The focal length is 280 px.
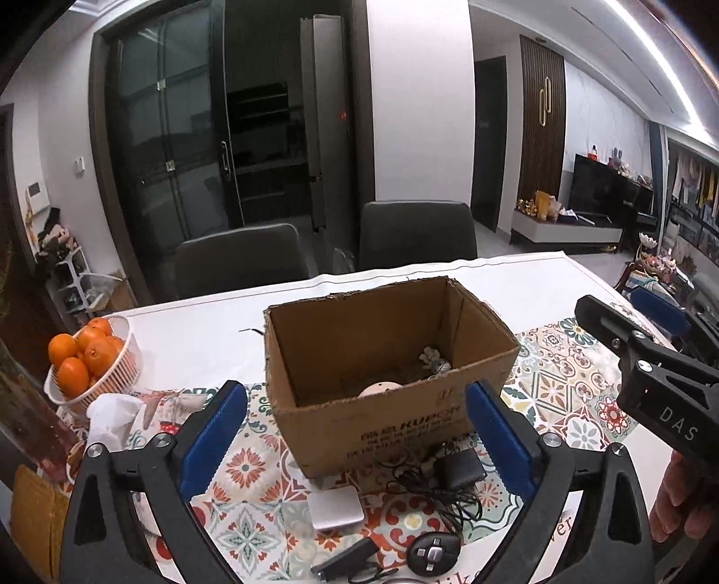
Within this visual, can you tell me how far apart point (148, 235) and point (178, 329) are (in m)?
1.258

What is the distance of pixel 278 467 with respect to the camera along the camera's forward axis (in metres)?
0.286

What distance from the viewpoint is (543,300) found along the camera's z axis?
533 mm

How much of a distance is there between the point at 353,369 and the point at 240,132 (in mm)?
1719

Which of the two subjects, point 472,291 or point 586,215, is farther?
point 586,215

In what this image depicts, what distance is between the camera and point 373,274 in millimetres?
650

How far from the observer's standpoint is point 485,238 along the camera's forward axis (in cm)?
268.3

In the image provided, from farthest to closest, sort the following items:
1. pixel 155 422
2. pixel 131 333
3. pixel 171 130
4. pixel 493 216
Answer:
1. pixel 493 216
2. pixel 171 130
3. pixel 131 333
4. pixel 155 422

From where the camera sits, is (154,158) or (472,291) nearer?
(472,291)

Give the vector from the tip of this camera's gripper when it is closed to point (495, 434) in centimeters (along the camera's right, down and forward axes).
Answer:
(4.9, 1.0, -5.1)

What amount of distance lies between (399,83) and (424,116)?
0.720 ft

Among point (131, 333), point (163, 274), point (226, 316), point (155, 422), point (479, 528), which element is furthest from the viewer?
point (163, 274)

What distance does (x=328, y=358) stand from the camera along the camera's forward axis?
14.27 inches

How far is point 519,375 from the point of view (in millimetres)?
377

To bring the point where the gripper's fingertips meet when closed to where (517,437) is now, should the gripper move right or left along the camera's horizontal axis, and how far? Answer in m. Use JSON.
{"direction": "right", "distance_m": 0.050}

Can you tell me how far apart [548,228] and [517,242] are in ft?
1.445

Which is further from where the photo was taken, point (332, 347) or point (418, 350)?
point (418, 350)

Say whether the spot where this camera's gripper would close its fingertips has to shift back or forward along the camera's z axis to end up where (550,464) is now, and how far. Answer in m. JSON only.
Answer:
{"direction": "back", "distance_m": 0.077}

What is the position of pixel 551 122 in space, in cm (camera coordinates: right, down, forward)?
(197.0, -185.0, 180.2)

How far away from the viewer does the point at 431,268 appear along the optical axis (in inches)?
26.01

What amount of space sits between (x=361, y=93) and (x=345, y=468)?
4.623 feet

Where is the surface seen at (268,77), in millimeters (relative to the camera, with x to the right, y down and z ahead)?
(-513, -1333, 1138)

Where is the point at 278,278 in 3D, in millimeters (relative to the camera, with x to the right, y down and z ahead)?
(-198, -69, 680)

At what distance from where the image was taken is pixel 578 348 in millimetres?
402

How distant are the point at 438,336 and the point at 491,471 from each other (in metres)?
0.206

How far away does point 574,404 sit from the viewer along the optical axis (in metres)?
0.311

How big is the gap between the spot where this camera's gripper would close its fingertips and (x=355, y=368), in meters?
0.258
